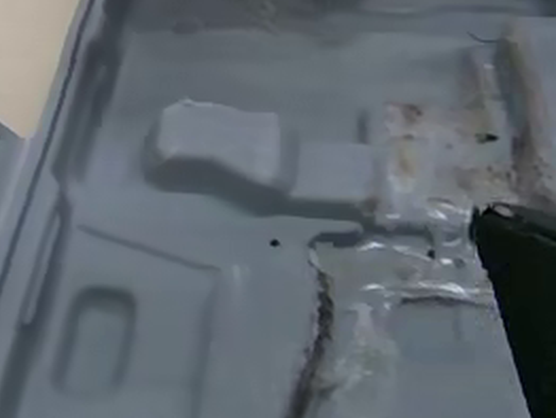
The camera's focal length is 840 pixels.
Tell me which of the point at column 291, row 289 and the point at column 417, row 26 is more distant from the lens.
[A] the point at column 291, row 289
[B] the point at column 417, row 26
[B] the point at column 417, row 26
From where the camera sits, does the point at column 516, row 26 lie nearer than the point at column 374, row 346?
[A] No
[B] Yes
[A] No
what is distance of the point at column 283, row 332 to the camera
[A] 15.6cm
[B] 145.8cm
[C] 32.8cm
[D] 69.2cm
[A] 15.6cm
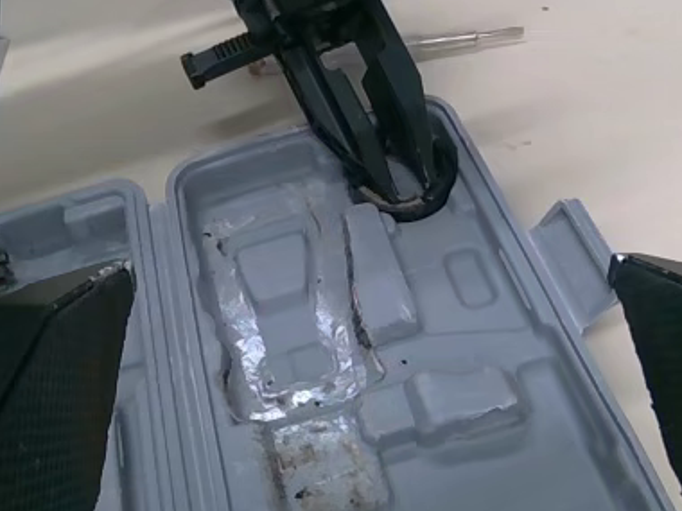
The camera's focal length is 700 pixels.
what is distance of the point at column 415, row 135 to the camera
[A] 26.3cm
[B] 16.5cm
[A] 26.3cm
